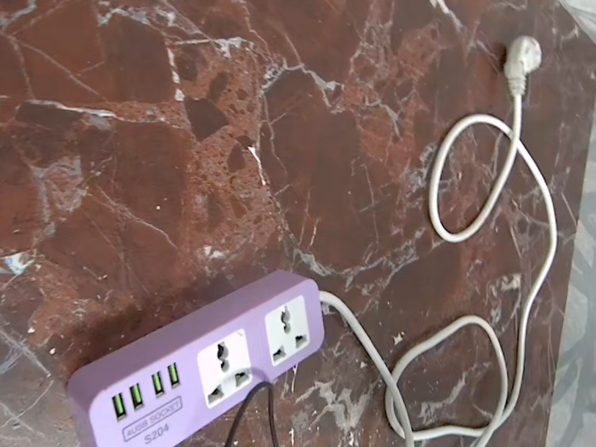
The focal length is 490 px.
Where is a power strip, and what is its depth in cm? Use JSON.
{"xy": [175, 379], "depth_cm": 26.6}
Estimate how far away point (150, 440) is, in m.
0.26
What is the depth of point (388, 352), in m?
0.44
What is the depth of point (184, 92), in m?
0.29
